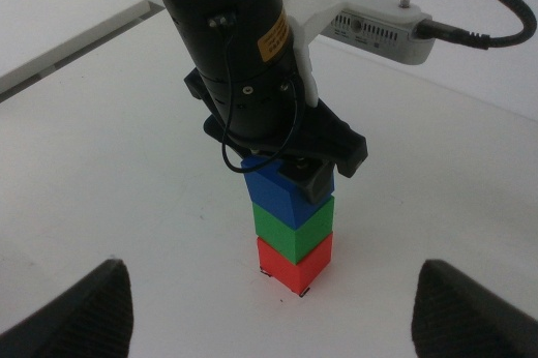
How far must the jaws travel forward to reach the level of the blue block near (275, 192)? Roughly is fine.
22 cm.
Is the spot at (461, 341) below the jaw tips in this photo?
Yes.
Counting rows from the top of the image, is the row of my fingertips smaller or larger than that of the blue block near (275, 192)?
Larger.
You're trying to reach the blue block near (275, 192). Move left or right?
Right.
